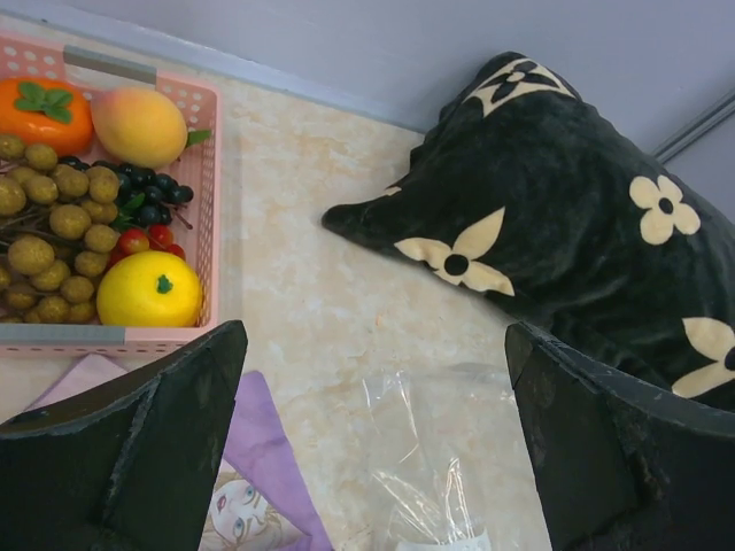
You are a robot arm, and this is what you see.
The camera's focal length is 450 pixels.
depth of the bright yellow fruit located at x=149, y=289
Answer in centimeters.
34.9 centimeters

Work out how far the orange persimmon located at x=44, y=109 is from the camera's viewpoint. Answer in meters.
0.408 meters

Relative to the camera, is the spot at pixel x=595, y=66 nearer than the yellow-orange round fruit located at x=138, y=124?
No

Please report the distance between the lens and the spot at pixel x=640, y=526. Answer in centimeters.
7.5 centimeters

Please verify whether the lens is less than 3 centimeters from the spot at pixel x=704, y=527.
No

